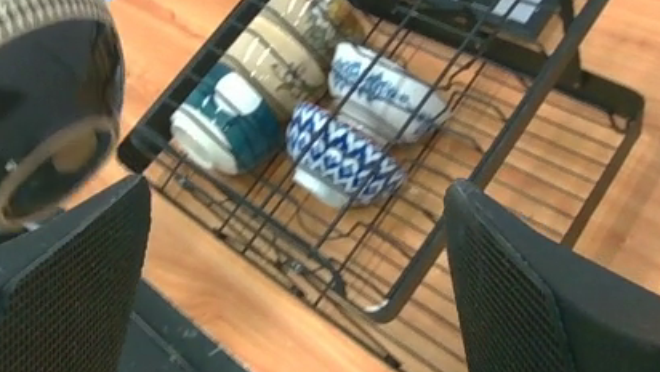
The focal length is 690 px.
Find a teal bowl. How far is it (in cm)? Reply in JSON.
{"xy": [225, 121], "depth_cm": 60.9}
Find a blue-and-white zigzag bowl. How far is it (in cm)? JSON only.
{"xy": [338, 156], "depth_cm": 55.3}
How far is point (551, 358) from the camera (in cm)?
7.9
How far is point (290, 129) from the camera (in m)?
0.585
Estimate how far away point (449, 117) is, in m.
0.654
